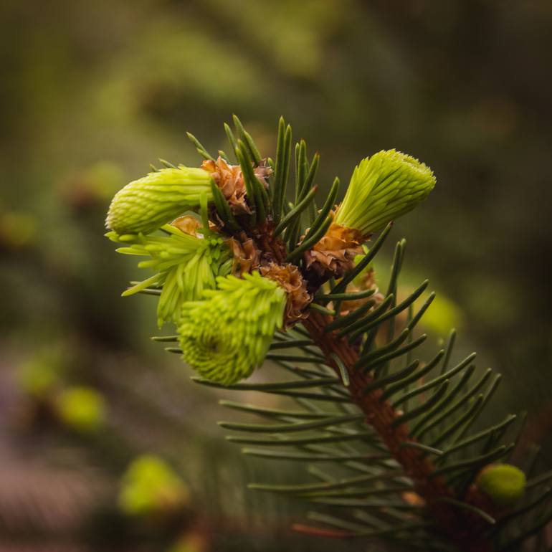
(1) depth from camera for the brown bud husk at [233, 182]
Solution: 12.3 cm
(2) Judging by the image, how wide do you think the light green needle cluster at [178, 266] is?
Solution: 1.3 cm
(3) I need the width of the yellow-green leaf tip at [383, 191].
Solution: 1.0 cm
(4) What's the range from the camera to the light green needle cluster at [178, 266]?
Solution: 12.1 cm
